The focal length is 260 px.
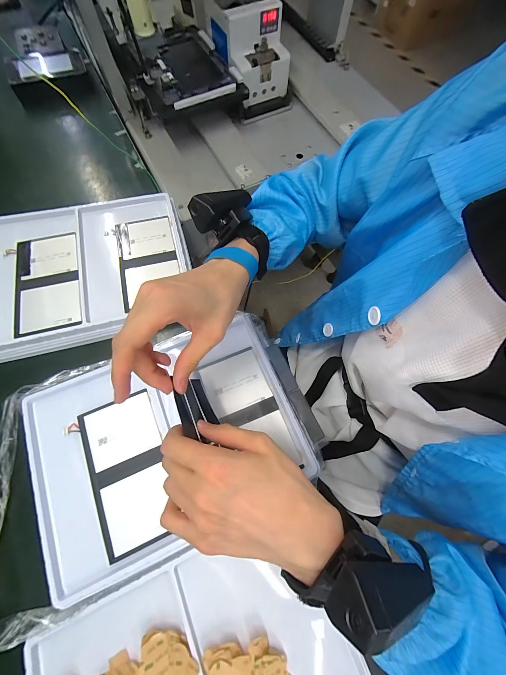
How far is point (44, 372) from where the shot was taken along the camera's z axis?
0.396 m

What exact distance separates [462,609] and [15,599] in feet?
1.466

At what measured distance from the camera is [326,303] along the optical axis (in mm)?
388

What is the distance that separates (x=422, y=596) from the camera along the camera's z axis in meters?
0.162

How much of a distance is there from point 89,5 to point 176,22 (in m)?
0.389

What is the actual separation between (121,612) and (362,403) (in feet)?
1.269

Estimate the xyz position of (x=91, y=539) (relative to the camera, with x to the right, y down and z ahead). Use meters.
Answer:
(-0.183, 0.229, 0.301)

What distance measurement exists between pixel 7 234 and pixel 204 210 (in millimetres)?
408

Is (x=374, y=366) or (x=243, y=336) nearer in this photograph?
(x=374, y=366)

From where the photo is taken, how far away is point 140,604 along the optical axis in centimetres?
29.7

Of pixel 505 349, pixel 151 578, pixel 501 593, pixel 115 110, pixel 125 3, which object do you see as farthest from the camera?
pixel 115 110

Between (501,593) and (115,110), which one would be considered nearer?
(501,593)

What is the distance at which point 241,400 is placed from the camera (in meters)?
0.365

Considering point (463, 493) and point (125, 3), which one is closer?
point (463, 493)

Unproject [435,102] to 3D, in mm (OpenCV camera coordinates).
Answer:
(150, -193, 218)

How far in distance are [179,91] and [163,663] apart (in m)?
0.932

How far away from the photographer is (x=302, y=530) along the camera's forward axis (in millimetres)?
189

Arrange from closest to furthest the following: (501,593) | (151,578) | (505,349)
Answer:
(505,349) → (501,593) → (151,578)

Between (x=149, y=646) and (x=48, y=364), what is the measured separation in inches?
14.47

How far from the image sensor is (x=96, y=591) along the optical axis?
0.956ft

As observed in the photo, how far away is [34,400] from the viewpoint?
1.143 ft

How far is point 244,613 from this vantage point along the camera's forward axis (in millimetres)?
295

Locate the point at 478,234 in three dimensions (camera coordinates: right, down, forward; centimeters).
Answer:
(13.9, -6.3, 16.3)
